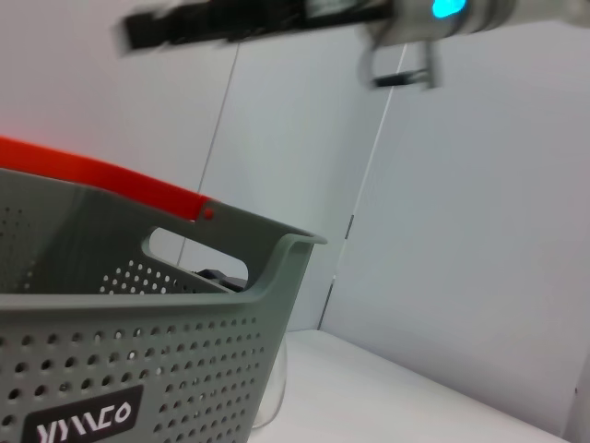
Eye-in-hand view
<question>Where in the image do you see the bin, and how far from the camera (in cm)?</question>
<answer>(x=138, y=369), 25.2 cm</answer>
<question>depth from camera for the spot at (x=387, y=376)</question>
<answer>82.6 cm.</answer>
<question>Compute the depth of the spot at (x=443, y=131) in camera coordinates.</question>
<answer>Close to 91.6 cm.</answer>
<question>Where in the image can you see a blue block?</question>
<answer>I can't spot any blue block.</answer>
